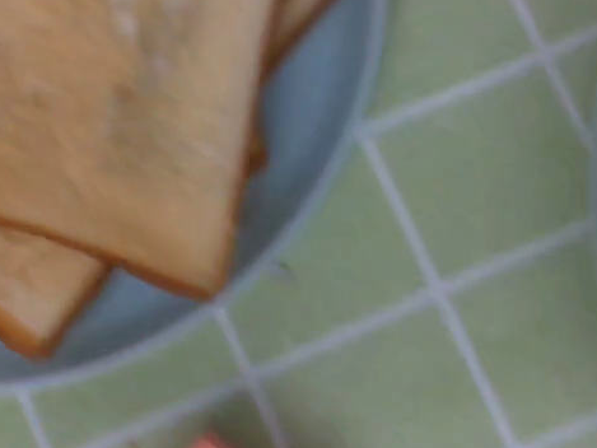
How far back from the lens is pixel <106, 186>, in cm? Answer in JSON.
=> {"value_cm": 23.0}
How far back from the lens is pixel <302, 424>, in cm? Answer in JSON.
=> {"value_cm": 26.8}
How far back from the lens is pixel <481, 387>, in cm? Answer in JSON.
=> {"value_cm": 27.1}
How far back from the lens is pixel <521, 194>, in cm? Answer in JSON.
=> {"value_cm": 28.2}
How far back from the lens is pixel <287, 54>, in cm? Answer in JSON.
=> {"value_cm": 27.0}
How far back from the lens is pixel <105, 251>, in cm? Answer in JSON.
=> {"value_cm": 22.7}
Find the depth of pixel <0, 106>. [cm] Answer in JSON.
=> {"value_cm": 23.1}
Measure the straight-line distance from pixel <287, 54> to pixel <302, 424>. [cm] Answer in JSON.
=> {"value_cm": 8.7}
